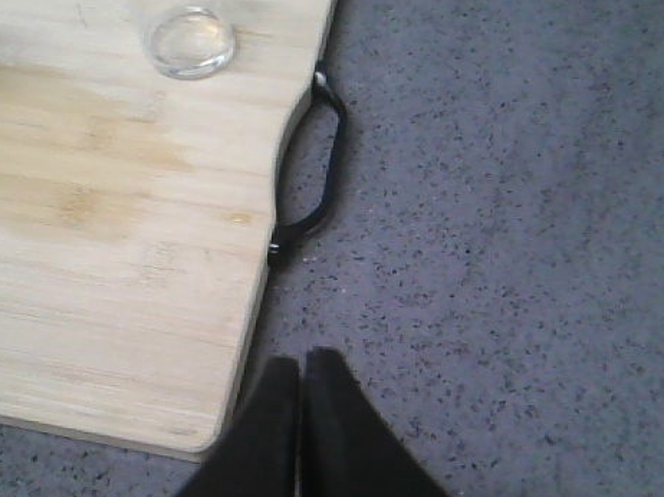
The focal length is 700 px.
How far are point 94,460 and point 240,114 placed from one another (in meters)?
0.157

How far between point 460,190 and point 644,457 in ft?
0.420

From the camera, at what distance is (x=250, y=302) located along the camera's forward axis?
270 millimetres

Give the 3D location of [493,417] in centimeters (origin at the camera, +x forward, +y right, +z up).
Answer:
(26.8, 6.0, -6.2)

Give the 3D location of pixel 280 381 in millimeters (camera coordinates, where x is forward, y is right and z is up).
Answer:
(104, -7, -19)

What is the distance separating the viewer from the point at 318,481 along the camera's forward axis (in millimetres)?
91

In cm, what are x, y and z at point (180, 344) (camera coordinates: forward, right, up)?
(26.1, -5.6, -3.5)

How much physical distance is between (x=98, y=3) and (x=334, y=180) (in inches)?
6.40

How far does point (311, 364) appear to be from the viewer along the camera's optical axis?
11.1 cm

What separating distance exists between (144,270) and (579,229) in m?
0.185

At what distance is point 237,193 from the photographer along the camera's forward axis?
0.971 feet

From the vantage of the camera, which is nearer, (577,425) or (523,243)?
(577,425)

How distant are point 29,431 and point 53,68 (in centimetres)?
17.2

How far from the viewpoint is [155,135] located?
1.025 ft

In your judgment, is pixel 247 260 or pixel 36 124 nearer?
pixel 247 260

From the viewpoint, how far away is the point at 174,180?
0.300m

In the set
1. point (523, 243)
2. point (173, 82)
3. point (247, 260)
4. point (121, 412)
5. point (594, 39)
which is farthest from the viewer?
point (594, 39)

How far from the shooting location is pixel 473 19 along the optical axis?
0.376 metres

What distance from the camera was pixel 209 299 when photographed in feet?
0.888

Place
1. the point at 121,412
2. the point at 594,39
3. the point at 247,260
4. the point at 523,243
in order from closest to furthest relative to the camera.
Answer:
the point at 121,412 → the point at 247,260 → the point at 523,243 → the point at 594,39

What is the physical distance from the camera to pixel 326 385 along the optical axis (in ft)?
0.335

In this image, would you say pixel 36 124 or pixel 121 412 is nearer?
pixel 121 412
